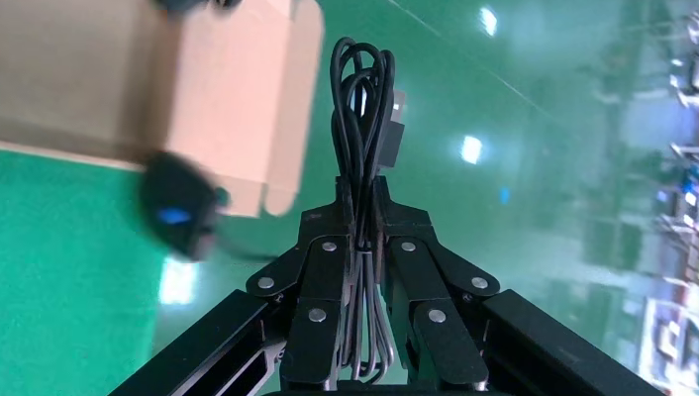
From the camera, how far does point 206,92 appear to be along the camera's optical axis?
45.0 cm

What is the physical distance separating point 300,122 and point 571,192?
7.632 ft

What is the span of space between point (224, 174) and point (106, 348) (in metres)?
0.21

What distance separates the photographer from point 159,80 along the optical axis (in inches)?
16.59

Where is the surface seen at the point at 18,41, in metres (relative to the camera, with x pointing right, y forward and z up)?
(-0.273, 0.342, 0.129)

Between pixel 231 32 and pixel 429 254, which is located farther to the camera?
pixel 231 32

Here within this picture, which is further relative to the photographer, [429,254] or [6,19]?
[6,19]

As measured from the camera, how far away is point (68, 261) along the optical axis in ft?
1.27

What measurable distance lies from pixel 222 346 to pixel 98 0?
416mm

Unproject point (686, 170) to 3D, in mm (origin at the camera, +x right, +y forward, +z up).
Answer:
(3073, 3995, 250)

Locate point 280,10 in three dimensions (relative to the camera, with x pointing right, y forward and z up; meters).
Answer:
(-0.084, 0.515, 0.227)

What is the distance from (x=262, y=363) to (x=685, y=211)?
4.98 meters

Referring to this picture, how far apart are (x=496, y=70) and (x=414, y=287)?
1877mm

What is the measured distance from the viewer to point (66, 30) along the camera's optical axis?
364 millimetres

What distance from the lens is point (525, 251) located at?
6.932ft

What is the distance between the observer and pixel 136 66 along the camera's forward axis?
405 mm

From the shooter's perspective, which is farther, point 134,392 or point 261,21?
point 261,21

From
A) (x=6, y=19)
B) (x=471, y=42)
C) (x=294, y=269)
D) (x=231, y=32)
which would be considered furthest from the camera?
(x=471, y=42)

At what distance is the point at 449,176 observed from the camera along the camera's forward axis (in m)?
1.61

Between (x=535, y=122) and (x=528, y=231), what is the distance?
0.53 metres

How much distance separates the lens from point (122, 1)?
0.39m

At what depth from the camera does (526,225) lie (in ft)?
6.90

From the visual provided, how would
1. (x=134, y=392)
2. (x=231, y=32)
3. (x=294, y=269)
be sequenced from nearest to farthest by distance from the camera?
(x=134, y=392)
(x=294, y=269)
(x=231, y=32)
